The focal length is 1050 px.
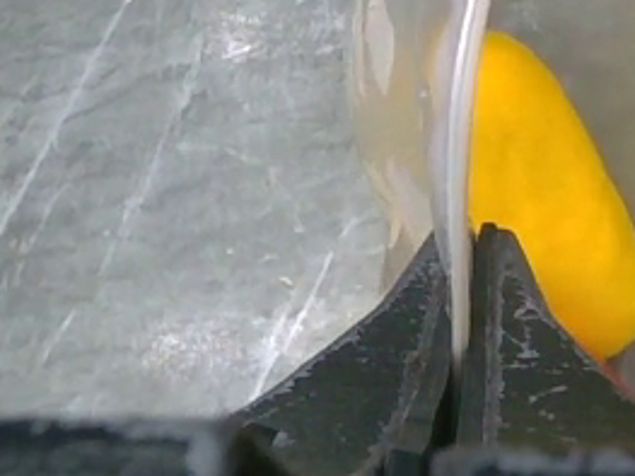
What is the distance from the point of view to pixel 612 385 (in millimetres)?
87

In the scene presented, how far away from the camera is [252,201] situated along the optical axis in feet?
1.212

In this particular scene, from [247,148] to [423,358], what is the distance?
28.1 cm

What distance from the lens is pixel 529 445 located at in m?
0.075

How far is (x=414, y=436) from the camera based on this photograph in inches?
3.14

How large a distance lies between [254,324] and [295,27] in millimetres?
105

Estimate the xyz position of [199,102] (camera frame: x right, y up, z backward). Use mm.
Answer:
(-40, 48, -378)

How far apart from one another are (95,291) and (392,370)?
29.1 cm

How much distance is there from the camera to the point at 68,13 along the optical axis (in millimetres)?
390

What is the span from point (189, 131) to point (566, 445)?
0.312m

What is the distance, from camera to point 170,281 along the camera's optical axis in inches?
14.54

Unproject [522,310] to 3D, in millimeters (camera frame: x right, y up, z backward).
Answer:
(21, -8, -107)

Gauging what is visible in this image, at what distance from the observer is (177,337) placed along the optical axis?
0.366 m

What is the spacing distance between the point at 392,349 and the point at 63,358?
28.8 centimetres

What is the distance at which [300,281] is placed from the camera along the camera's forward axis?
1.189 feet

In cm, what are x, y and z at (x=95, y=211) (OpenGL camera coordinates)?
(-7.3, 1.0, -37.7)

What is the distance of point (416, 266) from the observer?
12.3 cm
